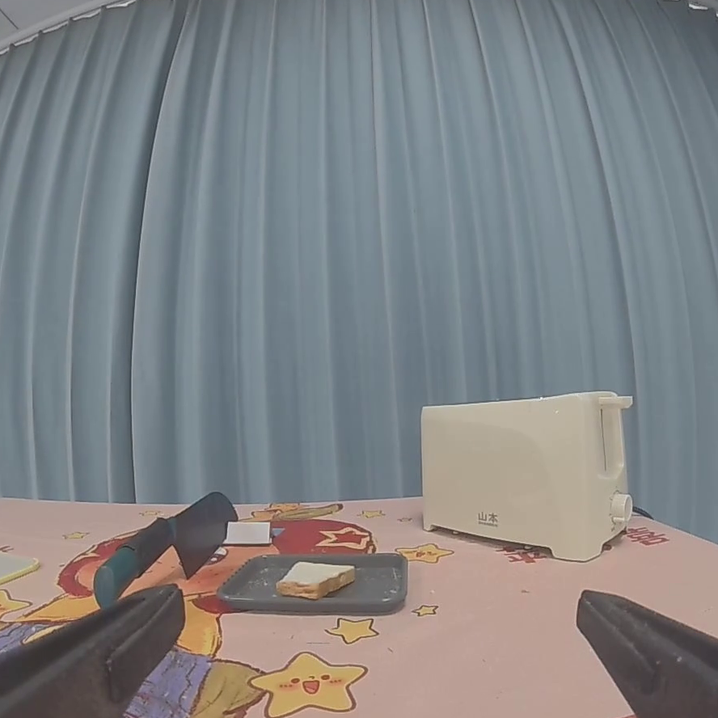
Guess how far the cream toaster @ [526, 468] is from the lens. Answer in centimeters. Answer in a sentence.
The cream toaster @ [526, 468] sits 40.6 cm from the camera.
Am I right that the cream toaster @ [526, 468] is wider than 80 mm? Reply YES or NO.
YES
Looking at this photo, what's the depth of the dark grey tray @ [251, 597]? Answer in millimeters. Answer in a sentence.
Relative to the camera, the dark grey tray @ [251, 597] sits at a depth of 305 mm.
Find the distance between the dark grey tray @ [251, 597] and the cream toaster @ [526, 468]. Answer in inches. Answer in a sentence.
Taking depth into account, the dark grey tray @ [251, 597] and the cream toaster @ [526, 468] are 11.1 in apart.
